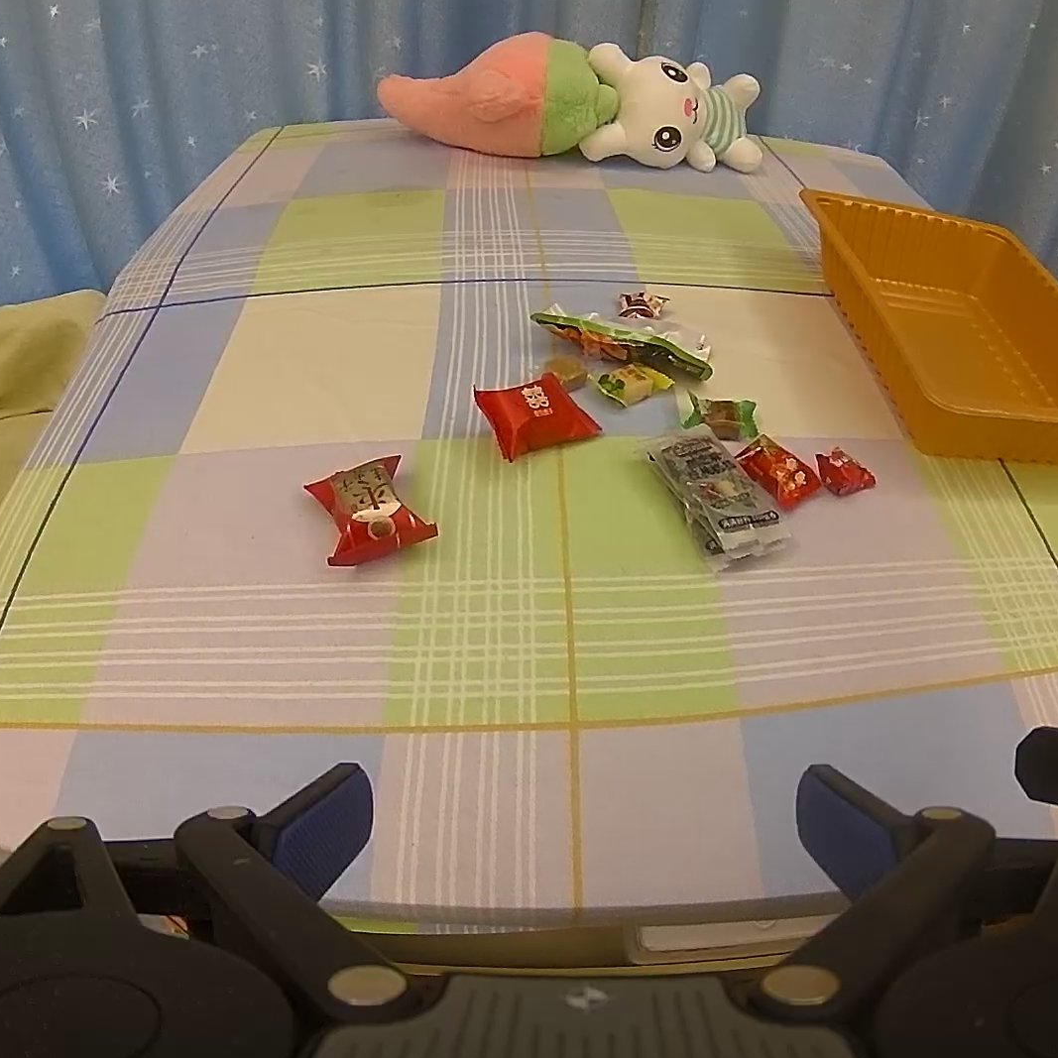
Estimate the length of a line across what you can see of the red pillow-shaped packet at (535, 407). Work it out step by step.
Actual size ≈ 3.7 cm
Edge pixels: (528, 382), (547, 448)
Apparent size = √((547 - 528)² + (448 - 382)²) = 69 px
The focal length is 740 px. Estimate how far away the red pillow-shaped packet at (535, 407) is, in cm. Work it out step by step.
Depth = focal length · actual size / apparent size = 740 · 3.7 / 69 = 39.7 cm
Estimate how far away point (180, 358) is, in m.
0.43
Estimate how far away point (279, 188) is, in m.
0.60
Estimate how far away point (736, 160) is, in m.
0.67
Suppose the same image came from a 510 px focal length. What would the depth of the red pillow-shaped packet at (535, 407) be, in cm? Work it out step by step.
Depth = focal length · actual size / apparent size = 510 · 3.7 / 69 = 27.3 cm
